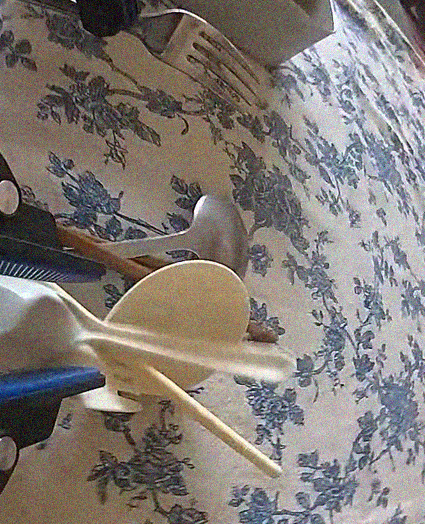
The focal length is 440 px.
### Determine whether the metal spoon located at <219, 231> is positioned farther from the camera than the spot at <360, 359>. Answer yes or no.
No

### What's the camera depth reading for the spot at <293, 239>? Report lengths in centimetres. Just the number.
25.9

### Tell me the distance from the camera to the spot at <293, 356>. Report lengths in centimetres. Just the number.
23.2

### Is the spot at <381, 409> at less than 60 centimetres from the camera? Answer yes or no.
Yes

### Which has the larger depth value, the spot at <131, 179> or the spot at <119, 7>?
spot at <131, 179>

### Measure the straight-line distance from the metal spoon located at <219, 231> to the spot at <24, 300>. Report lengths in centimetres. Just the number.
11.5

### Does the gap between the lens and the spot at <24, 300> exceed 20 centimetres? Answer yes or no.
No

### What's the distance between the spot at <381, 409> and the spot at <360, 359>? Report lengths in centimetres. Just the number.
4.6

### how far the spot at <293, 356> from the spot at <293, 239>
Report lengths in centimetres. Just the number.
7.0

